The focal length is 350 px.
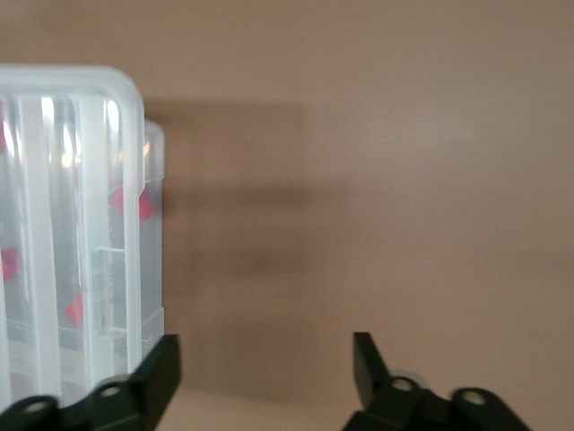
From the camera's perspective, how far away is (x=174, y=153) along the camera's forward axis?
46.5cm

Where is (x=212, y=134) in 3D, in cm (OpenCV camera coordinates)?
(-10.1, -10.8, 45.2)

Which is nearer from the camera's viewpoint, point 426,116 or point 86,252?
point 86,252

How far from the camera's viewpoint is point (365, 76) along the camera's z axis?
0.410 meters

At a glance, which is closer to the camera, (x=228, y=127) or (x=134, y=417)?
(x=134, y=417)

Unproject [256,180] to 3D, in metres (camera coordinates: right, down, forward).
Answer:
(-0.043, -0.048, 0.451)

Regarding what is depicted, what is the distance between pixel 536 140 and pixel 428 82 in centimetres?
13.8

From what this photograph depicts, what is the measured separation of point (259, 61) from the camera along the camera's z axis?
428 millimetres

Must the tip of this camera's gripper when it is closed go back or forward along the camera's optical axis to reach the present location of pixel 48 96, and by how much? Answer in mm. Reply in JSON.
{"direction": "forward", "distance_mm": 141}

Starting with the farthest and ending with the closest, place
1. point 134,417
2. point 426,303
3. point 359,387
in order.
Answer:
point 426,303, point 359,387, point 134,417

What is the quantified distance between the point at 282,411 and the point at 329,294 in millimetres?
191

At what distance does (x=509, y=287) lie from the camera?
1.367 feet

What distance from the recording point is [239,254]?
0.470 m

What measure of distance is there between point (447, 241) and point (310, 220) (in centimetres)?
17.0

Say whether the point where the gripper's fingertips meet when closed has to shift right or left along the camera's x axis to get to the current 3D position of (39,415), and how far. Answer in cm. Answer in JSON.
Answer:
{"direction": "left", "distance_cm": 5.9}

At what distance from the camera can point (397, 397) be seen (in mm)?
102

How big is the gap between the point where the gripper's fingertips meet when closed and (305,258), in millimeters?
293

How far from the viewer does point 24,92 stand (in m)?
0.306

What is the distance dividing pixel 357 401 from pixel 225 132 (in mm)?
403

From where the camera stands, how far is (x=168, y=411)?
52.7 cm

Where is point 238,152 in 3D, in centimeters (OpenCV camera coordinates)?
(-6.6, -8.4, 45.0)

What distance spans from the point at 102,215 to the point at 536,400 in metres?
0.551

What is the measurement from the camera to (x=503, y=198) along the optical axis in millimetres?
404

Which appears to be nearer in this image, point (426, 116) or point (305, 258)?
point (426, 116)

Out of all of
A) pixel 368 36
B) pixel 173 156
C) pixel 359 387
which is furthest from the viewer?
pixel 173 156

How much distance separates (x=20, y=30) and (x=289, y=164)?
42.2 centimetres

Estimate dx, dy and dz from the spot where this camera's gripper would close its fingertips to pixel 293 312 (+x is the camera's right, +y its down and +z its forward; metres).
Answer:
(0.017, 0.068, 0.304)
